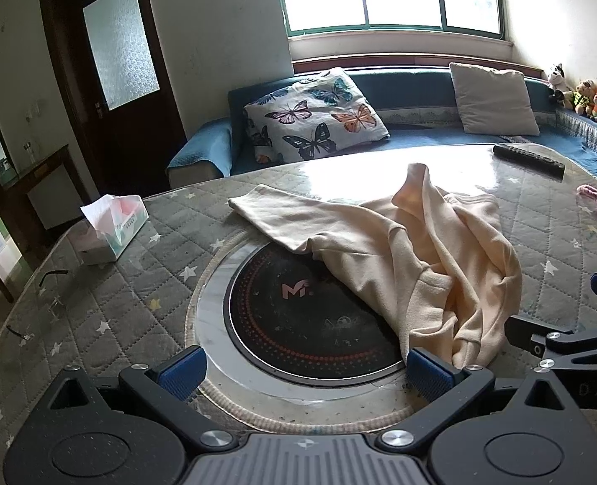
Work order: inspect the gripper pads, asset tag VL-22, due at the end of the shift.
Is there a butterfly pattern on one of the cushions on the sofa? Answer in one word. Yes
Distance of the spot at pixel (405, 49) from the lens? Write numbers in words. Two hundred nine centimetres
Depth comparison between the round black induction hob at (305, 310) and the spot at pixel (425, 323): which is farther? The round black induction hob at (305, 310)
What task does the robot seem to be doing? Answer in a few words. Handling or folding a beige garment
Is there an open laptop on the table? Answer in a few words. No, there is no laptop.
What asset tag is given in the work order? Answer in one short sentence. The asset tag is VL-22.
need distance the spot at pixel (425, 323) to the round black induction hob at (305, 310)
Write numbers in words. Twelve centimetres
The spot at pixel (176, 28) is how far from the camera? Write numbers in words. One hundred fifty centimetres
